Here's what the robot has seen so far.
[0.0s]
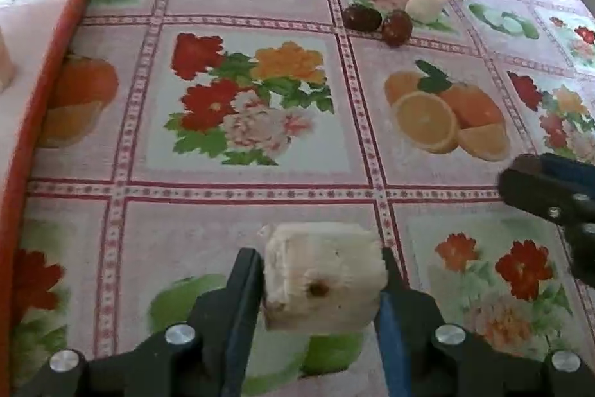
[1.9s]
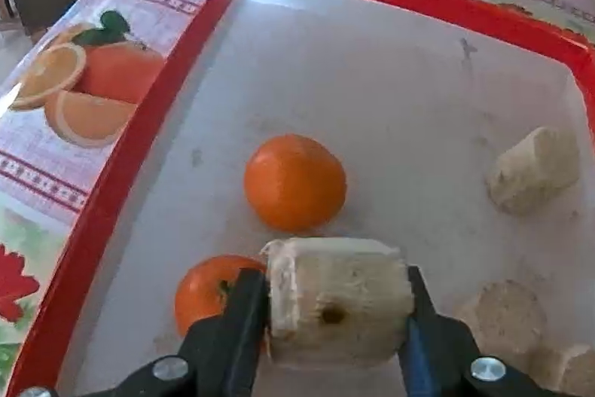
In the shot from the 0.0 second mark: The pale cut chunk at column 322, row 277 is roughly 0.033 metres across.
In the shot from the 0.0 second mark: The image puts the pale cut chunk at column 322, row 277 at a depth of 0.098 metres.
